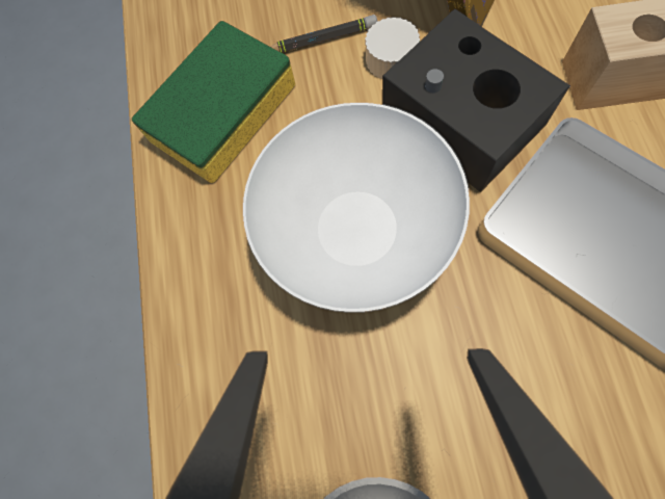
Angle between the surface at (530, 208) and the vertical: 90°
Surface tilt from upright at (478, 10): 21°
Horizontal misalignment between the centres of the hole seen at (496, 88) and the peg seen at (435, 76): 36 millimetres
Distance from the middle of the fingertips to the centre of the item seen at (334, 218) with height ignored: 89 millimetres
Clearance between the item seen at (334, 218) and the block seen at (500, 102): 11 millimetres
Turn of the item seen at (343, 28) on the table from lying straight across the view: 14°
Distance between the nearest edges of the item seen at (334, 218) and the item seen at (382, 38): 56 millimetres
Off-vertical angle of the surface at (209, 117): 90°
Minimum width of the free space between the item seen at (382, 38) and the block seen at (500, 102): 8 millimetres
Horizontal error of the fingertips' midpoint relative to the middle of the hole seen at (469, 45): 199 millimetres
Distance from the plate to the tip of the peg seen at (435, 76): 9 millimetres
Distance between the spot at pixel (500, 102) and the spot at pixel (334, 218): 129 millimetres
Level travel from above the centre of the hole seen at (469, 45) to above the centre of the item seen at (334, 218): 122 millimetres
